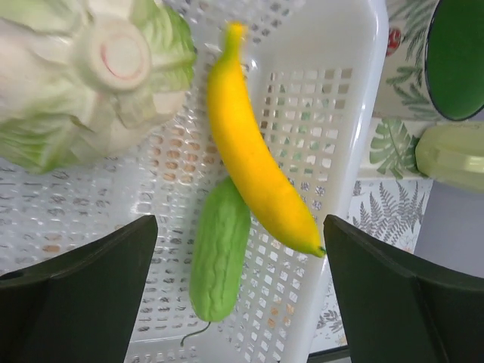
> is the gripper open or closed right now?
the gripper is open, with a clear gap between its two dark fingers.
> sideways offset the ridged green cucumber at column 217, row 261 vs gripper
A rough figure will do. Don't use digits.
left: two centimetres
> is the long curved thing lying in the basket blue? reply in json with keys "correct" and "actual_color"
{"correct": false, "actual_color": "yellow"}
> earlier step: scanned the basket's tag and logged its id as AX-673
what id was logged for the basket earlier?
it was AX-673
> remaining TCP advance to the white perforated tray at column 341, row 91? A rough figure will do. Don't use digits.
ten centimetres
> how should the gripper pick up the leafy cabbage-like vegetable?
open wide and grip it gently around its body so the leaves don't tear.
